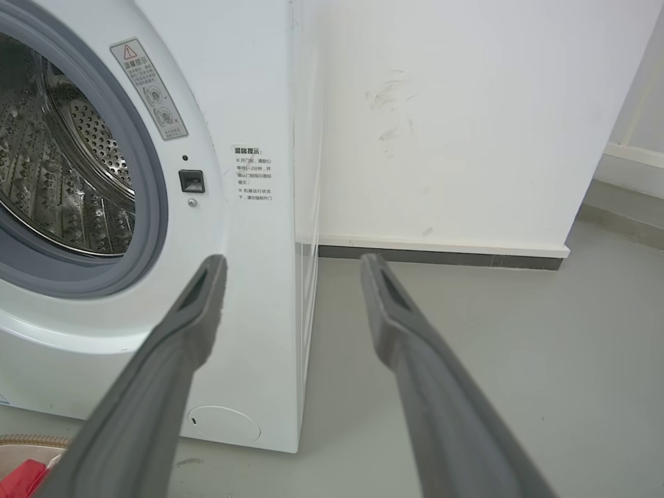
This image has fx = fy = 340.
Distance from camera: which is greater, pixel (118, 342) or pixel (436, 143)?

Pixel (436, 143).

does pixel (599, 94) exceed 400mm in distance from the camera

Yes.

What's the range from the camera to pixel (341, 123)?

837mm.

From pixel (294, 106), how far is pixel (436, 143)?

670mm.

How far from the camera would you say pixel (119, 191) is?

629mm.

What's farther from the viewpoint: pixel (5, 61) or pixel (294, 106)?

Pixel (5, 61).

